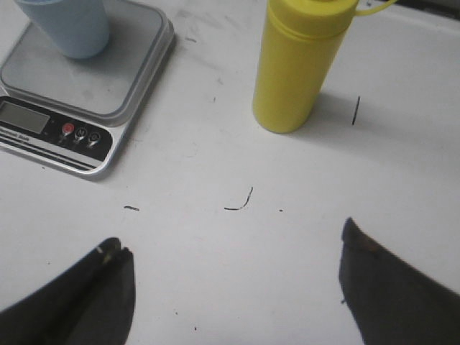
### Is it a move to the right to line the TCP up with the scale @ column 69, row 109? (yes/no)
No.

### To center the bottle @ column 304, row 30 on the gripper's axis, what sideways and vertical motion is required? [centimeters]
It's 4.8 centimeters right and 7.1 centimeters up.

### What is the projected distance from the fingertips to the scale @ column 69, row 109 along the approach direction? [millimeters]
About 249 millimeters, forward only.

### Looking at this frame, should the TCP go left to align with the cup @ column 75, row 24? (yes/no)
Yes.

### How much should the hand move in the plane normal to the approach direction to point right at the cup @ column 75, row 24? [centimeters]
Shift 13.9 centimeters left and 7.5 centimeters up.

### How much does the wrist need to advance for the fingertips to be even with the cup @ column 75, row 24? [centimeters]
Looks like 23.9 centimeters.

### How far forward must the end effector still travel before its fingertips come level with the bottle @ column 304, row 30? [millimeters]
Close to 161 millimeters.

